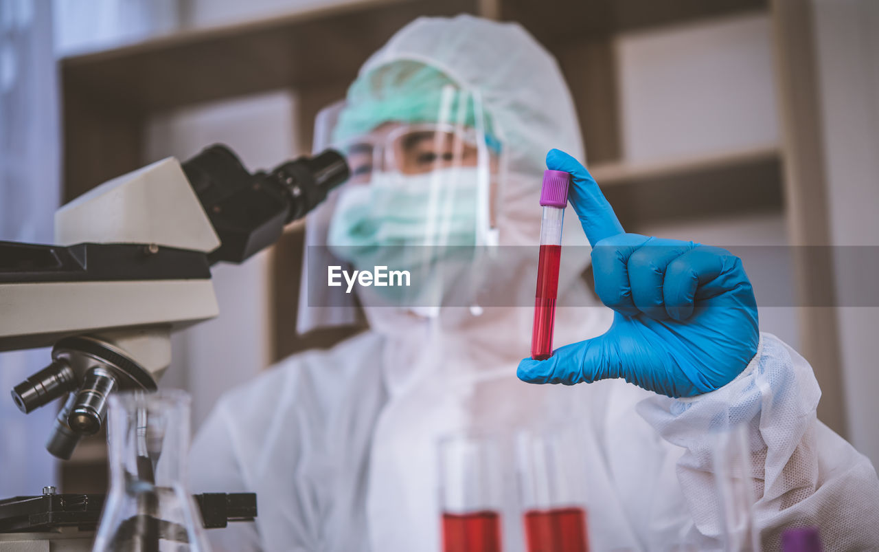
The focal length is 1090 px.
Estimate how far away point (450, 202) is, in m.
1.00
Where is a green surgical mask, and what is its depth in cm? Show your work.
Location: (410, 229)
Edges: (327, 239), (476, 218)
Size in pixels = √((476 − 327)² + (239 − 218)²) = 150 px
Actual size ≈ 14.0 cm
Distance from the camera = focal length × actual size ÷ size in pixels = 1090 × 14.0 ÷ 150 = 101.7 cm
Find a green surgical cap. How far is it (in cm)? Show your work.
Location: (406, 100)
Edges: (346, 100), (474, 102)
Size in pixels = √((474 − 346)² + (102 − 100)²) = 128 px
Actual size ≈ 12.2 cm
Distance from the camera = focal length × actual size ÷ size in pixels = 1090 × 12.2 ÷ 128 = 103.9 cm
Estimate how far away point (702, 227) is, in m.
1.31
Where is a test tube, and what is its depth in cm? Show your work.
Location: (549, 260)
Edges: (540, 359), (557, 171)
Size in pixels = √((557 − 540)² + (359 − 171)²) = 189 px
Actual size ≈ 12.0 cm
Distance from the camera = focal length × actual size ÷ size in pixels = 1090 × 12.0 ÷ 189 = 69.2 cm
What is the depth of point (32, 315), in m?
0.72
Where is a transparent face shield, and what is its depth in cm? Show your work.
Location: (411, 203)
Edges: (336, 303), (477, 95)
Size in pixels = √((477 − 336)² + (303 − 95)²) = 251 px
Actual size ≈ 23.3 cm
Distance from the camera = focal length × actual size ÷ size in pixels = 1090 × 23.3 ÷ 251 = 101.2 cm
